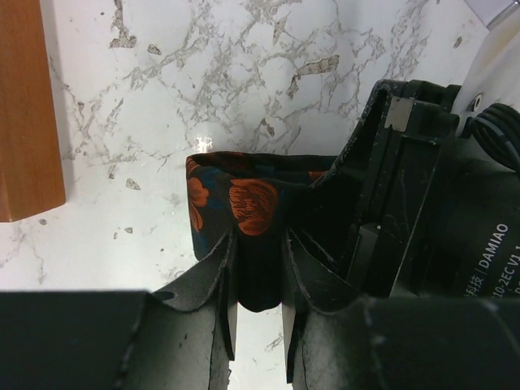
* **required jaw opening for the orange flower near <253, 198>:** 0.7 inches
